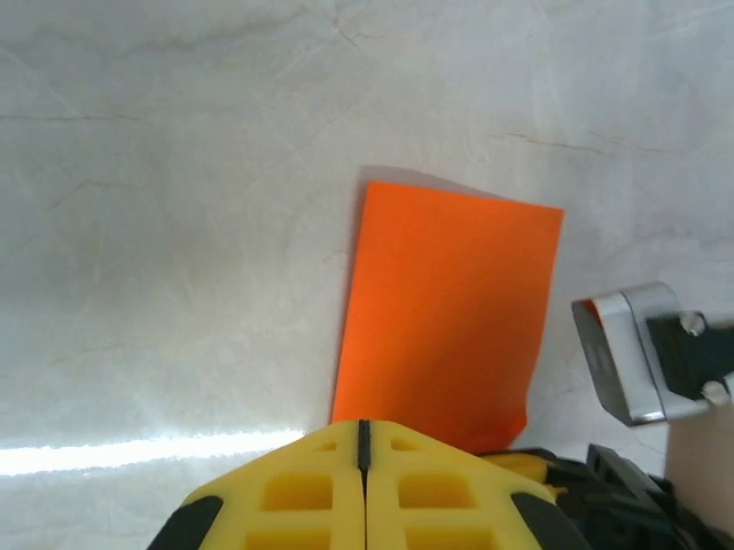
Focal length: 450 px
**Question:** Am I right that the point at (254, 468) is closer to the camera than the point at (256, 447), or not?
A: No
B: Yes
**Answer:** B

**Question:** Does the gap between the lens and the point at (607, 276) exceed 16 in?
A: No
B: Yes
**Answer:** A

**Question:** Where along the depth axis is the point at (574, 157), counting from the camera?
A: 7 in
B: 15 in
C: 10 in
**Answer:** A

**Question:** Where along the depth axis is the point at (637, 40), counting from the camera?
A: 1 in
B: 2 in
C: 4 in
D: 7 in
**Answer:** D

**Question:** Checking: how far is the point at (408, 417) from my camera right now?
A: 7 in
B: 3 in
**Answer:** A

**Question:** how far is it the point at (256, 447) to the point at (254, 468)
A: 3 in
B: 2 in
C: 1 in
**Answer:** A

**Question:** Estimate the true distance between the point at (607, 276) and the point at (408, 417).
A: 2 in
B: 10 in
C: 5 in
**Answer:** C

